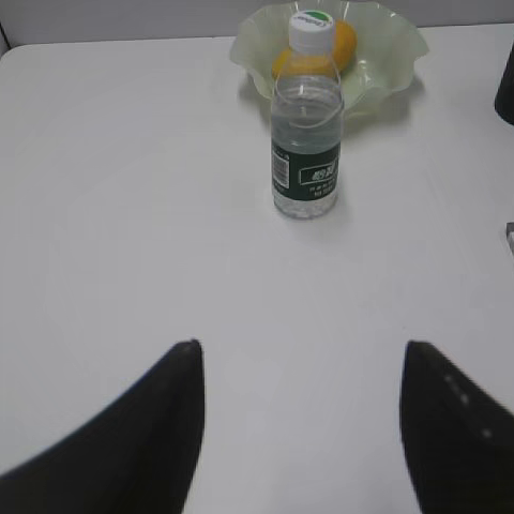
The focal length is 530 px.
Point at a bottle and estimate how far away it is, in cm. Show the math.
Pixel: (306, 111)
Edge pixels: (271, 115), (342, 115)
Span in pixels = 342 - 271 = 71 px
Actual span ~ 5.5 cm
Distance = focal length * actual span / span in pixels = 530 * 5.5 / 71 = 41.1 cm
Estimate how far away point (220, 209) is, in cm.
48.5
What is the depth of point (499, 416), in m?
0.086
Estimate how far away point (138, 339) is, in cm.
39.5
